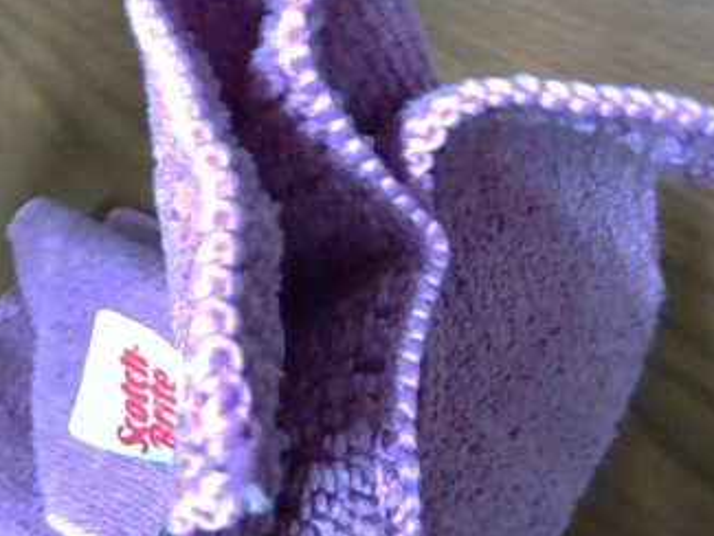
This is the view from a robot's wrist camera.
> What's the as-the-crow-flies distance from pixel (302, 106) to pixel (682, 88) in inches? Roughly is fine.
7in.
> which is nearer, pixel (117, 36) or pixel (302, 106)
Pixel (302, 106).
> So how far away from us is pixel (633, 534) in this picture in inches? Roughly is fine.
7in.
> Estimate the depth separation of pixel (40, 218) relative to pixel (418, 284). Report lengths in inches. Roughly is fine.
4in.
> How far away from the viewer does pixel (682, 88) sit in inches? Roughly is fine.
9in.
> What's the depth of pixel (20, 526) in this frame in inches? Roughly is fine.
7in.
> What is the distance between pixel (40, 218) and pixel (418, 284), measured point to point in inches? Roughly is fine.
6in.
